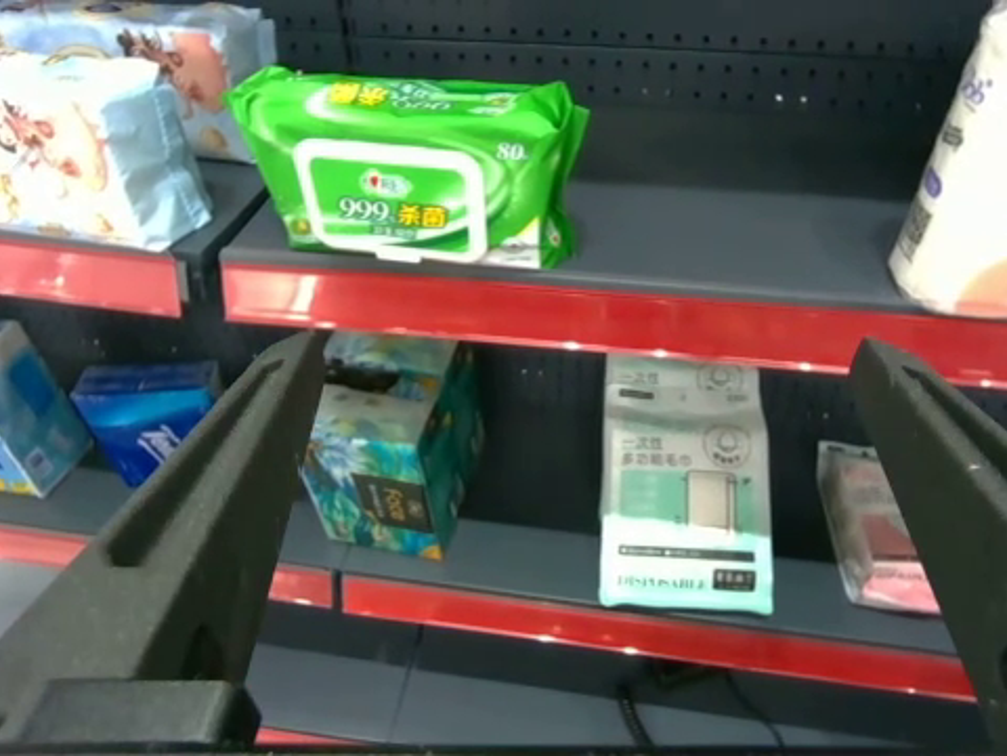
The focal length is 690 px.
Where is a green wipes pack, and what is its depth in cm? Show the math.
Location: (412, 166)
Endpoints: (259, 160), (567, 176)
Apparent size = sqrt((567 - 259)^2 + (176 - 160)^2) = 308 px
Actual size: about 18.1 cm
Depth = focal length * actual size / apparent size = 690 * 18.1 / 308 = 40.5 cm
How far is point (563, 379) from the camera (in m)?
0.822
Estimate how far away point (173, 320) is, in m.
0.778
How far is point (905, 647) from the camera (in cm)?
67.0
